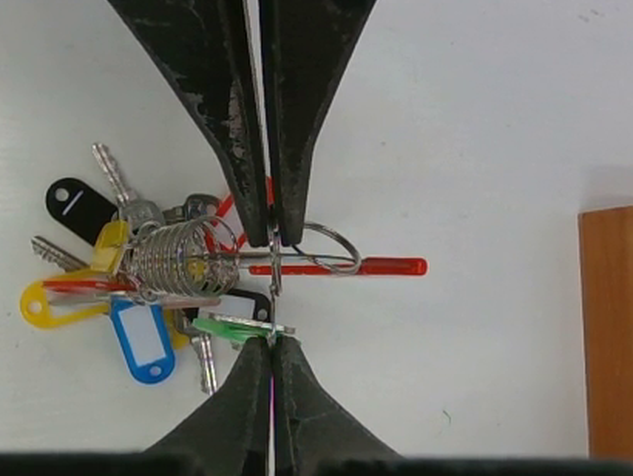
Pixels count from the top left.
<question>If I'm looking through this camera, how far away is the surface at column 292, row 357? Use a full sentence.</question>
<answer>The camera sees the surface at column 292, row 357 at a depth of 0.121 meters.</answer>
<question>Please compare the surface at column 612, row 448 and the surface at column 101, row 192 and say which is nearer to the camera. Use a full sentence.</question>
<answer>Looking at the surface at column 612, row 448 and the surface at column 101, row 192, what sits nearer the lens is the surface at column 101, row 192.</answer>
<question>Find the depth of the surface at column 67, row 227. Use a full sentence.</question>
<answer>The camera sees the surface at column 67, row 227 at a depth of 0.271 meters.</answer>
